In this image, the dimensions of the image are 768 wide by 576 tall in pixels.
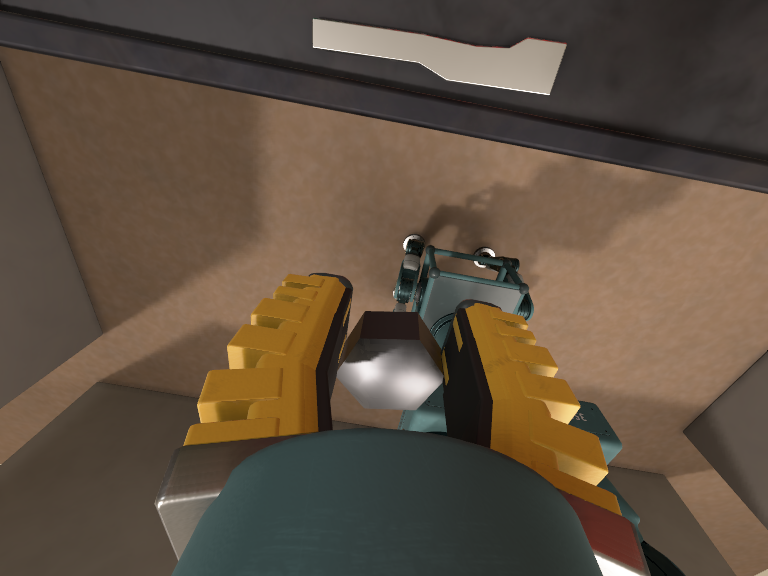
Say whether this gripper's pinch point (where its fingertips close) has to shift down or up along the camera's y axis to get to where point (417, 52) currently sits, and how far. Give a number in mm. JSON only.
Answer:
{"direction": "up", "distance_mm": 322}

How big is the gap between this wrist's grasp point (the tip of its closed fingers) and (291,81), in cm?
42.7

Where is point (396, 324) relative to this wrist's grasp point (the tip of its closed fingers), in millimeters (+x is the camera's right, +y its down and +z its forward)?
(-1, -4, 2)

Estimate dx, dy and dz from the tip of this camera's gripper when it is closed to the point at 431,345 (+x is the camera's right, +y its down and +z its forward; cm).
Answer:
(1.4, 0.5, 0.6)

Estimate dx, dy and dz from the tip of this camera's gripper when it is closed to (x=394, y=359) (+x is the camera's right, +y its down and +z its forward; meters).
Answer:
(-0.002, 0.007, -0.006)

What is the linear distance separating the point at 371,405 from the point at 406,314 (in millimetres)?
39

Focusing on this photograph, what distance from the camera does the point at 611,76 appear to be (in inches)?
15.83

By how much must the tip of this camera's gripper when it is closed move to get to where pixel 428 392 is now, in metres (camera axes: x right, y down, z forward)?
(0.012, 0.023, 0.004)

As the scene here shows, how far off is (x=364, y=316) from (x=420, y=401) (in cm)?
4.2

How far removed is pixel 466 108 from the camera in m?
0.405

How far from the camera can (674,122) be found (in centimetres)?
42.3

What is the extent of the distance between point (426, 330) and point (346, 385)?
39 mm

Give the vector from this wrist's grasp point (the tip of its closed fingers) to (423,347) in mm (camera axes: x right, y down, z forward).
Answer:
(9, 3, -5)

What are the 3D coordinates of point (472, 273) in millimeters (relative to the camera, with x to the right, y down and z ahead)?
(411, -67, 1414)

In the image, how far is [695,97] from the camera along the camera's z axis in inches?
16.04

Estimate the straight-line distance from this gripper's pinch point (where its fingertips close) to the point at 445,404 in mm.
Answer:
29

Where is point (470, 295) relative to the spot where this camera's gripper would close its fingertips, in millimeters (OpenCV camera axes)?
(251, 4, 785)

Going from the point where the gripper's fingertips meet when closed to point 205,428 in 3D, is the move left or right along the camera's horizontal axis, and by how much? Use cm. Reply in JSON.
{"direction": "left", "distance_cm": 3.8}

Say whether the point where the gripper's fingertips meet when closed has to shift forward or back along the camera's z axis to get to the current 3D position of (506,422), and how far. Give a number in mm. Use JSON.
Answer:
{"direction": "back", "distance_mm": 47}

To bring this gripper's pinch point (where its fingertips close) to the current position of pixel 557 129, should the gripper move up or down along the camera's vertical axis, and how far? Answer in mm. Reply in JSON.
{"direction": "up", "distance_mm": 232}
